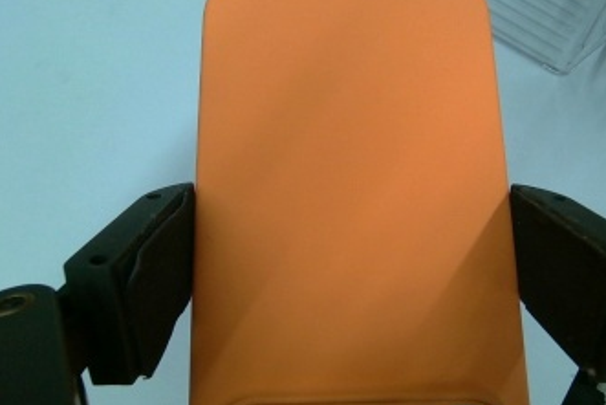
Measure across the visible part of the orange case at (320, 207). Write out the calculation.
Physical size ≈ 6.8 cm
Opposite edges: (198, 207), (508, 207)
Apparent size = 508 − 198 = 310 px
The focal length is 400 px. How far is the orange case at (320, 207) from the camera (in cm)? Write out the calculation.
Distance = focal length × physical size ÷ apparent size = 400 × 6.8 ÷ 310 = 8.8 cm
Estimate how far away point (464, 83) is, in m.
0.092
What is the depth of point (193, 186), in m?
0.091
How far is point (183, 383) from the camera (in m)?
0.215
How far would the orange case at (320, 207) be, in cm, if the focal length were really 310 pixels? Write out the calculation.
Distance = focal length × physical size ÷ apparent size = 310 × 6.8 ÷ 310 = 6.8 cm
